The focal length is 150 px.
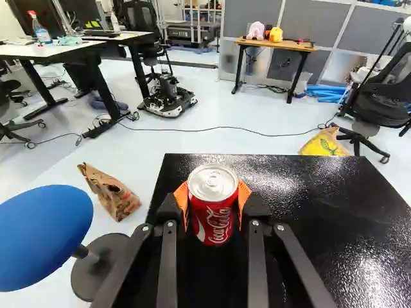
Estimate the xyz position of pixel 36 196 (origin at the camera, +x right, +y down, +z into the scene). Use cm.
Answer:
(-56.9, 11.6, 48.0)

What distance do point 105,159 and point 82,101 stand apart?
1.516 meters

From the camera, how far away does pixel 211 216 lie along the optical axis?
0.563 ft

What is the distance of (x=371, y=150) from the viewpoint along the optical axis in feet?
5.312

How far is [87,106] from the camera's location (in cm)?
213.2

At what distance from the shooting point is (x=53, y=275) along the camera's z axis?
0.792 m

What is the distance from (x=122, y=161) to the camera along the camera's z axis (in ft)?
4.655

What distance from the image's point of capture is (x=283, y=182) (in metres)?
0.300

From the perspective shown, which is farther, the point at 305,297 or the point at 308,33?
the point at 308,33

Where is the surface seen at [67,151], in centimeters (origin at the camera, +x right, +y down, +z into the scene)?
(-142.1, -8.3, 148.7)

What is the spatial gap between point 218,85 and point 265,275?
3.074m

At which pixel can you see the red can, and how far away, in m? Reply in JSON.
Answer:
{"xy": [215, 205], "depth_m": 0.160}

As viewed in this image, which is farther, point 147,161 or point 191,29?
point 191,29

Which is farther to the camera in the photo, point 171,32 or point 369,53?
point 171,32

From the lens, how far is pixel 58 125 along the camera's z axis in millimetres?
1796

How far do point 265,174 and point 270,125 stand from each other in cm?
179.4

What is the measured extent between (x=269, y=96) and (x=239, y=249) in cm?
276.8

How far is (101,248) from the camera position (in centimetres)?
81.3
